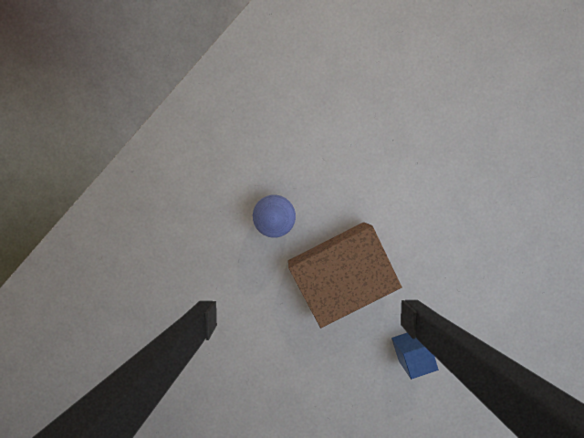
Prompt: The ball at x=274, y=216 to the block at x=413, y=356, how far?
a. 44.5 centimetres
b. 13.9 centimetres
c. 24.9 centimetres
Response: c

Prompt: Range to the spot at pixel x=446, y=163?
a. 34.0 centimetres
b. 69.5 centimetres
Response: a

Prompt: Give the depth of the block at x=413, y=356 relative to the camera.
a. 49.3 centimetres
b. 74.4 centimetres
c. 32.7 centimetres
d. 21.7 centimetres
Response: c

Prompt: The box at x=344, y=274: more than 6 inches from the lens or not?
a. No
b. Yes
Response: b

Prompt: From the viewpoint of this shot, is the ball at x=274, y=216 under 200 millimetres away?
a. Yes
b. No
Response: b

